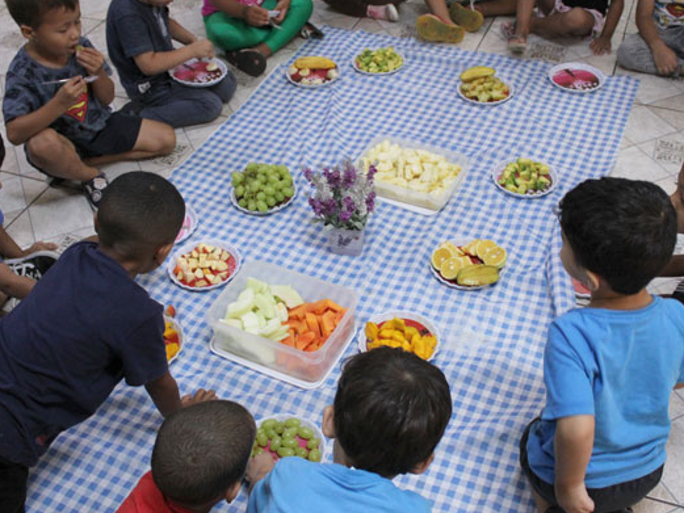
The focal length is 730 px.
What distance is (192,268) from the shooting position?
2.65 metres

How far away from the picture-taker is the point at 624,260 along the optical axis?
1559mm

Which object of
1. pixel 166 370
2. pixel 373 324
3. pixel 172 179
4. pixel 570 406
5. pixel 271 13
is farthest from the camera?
pixel 271 13

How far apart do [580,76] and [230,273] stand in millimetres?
2096

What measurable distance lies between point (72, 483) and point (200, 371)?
0.50m

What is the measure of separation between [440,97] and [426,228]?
1004 millimetres

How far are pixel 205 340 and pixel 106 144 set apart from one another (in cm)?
118

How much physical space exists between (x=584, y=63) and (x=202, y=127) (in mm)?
1984

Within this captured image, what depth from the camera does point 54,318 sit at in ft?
5.93

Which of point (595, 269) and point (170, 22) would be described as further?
point (170, 22)

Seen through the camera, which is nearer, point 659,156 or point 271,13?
point 659,156

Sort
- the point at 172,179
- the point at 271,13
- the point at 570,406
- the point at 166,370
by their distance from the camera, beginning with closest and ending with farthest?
1. the point at 570,406
2. the point at 166,370
3. the point at 172,179
4. the point at 271,13

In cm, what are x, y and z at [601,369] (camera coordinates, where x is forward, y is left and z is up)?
(160, -58, -25)

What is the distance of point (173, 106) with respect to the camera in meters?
3.43

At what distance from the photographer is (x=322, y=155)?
3240 millimetres

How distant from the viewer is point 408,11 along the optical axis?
4.33 metres

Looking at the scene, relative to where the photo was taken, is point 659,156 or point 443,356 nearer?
point 443,356

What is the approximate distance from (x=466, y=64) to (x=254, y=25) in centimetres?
114

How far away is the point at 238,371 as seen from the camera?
2417 mm

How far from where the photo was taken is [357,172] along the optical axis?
8.78ft

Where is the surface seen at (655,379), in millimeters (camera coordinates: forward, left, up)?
(1642, -718, -282)

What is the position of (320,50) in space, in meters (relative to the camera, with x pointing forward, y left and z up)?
(3.98, 0.11, 1.13)

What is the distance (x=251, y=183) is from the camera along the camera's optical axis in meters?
2.94
